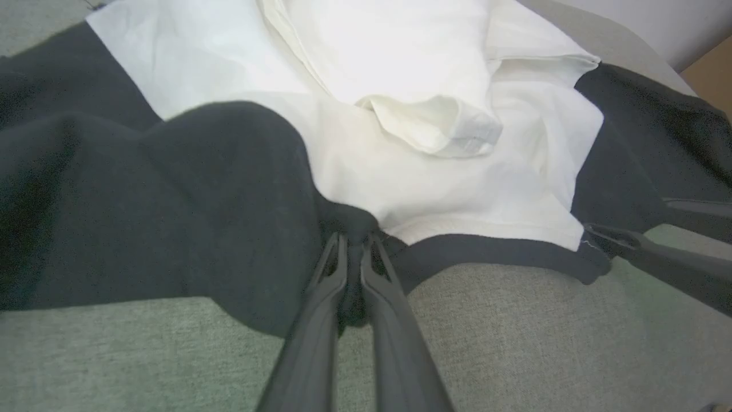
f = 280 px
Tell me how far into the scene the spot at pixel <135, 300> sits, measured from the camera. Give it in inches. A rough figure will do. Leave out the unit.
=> 4
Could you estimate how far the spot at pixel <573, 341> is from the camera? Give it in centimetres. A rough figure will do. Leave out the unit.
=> 15
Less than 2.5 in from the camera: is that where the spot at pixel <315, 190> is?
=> No
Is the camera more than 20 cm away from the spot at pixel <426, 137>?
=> No
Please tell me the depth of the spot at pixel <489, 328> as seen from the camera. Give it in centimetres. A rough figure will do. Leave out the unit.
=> 14
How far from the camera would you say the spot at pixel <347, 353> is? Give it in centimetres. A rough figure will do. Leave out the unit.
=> 12
